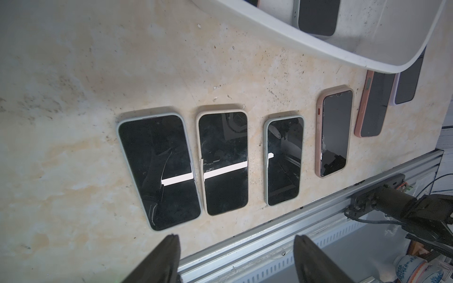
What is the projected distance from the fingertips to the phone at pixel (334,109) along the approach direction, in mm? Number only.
214
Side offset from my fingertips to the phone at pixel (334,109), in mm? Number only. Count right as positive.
181
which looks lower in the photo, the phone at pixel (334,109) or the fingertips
the fingertips
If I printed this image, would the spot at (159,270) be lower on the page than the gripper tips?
yes
